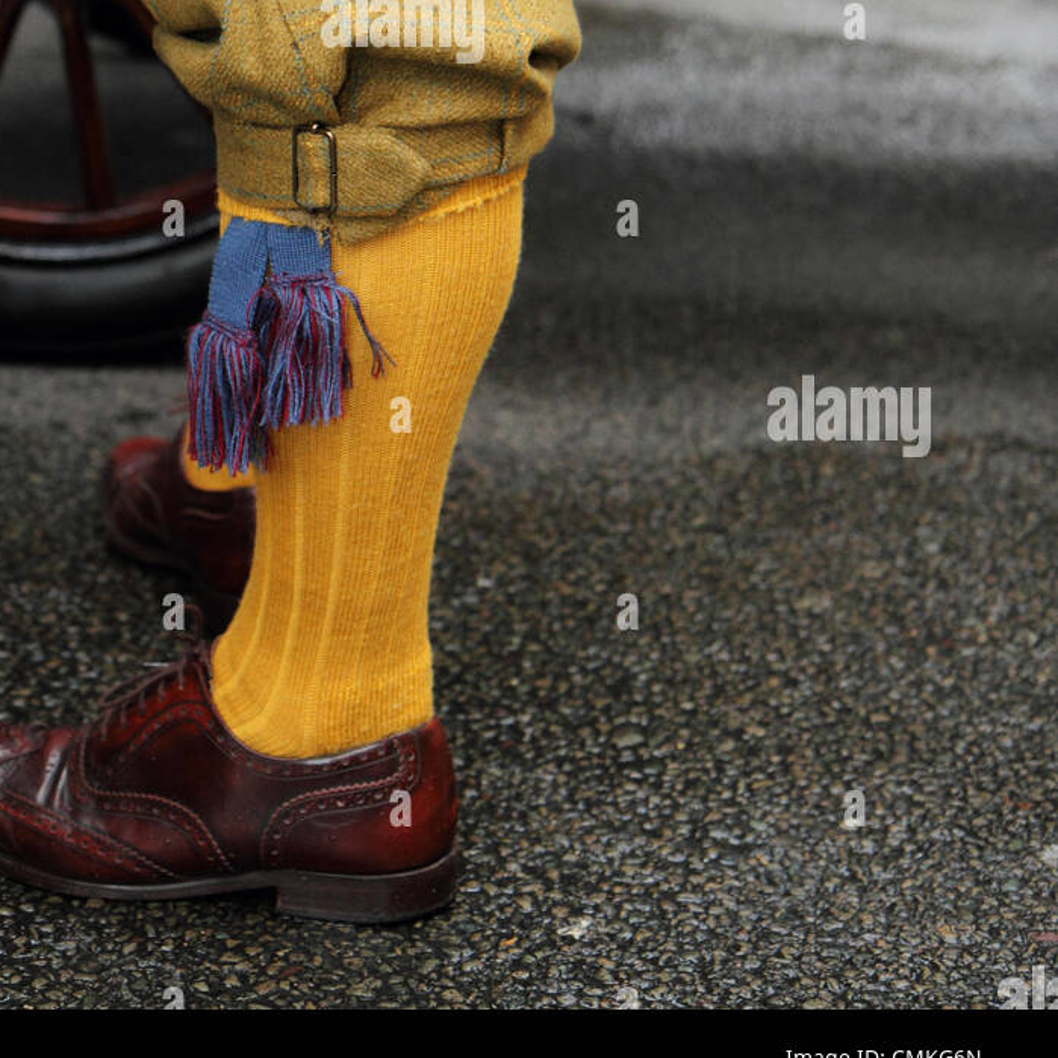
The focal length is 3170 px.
Q1. Could you check if the red and blue tassel fringe at (270, 342) is closer to the camera than 13 feet? Format: JSON
A1. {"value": true}

Q2. Can you measure the red and blue tassel fringe at (270, 342) to the brown leather brogue shoe at (194, 807) (feet)? Format: JSON
A2. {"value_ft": 0.9}

Q3. camera to the brown leather brogue shoe at (194, 807) distance pls
Use feet. Format: JSON
A3. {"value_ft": 5.5}

Q4. Give the depth of the ribbed knit sock at (368, 491) relative to the camera. Use feet. Format: JSON
A4. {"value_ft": 5.3}

Q5. Please identify which of pixel (973, 580) and pixel (70, 842) is nearest the camera. Format: JSON
A5. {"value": "pixel (70, 842)"}

Q6. What's the camera depth reading for the shoe sole at (282, 883) (feet)? Format: JSON
A6. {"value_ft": 5.5}

Q7. Give the depth of pixel (940, 504) relative to the camera. Use feet. Format: JSON
A7. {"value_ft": 7.2}

Q8. Guess how far pixel (376, 285) is from the lens. Use feet. Format: JSON
A8. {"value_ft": 5.2}

